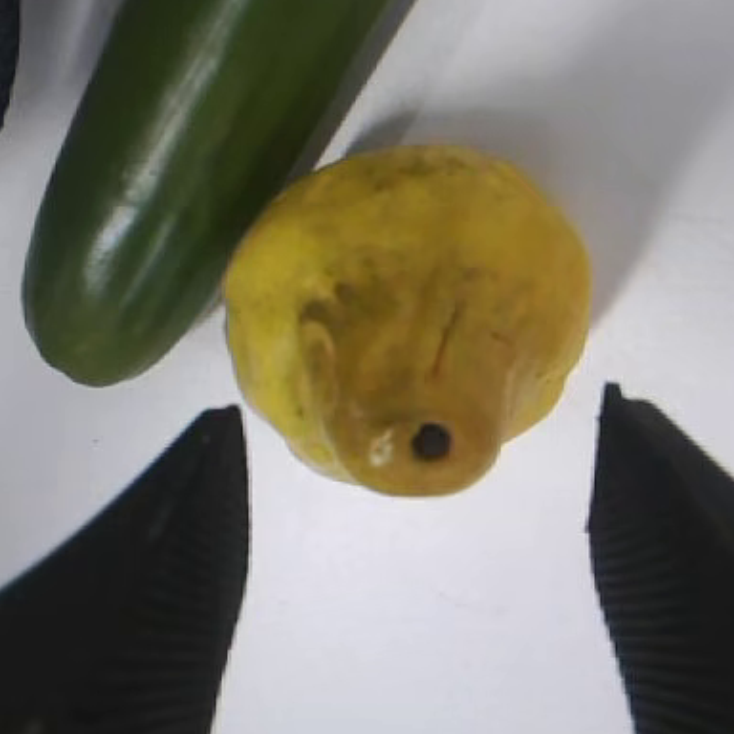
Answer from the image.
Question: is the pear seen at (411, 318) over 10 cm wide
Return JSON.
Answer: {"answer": false}

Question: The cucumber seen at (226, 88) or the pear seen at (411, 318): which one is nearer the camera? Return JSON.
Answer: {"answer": "pear"}

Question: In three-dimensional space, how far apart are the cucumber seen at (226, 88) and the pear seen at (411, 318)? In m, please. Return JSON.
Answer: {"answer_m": 0.068}

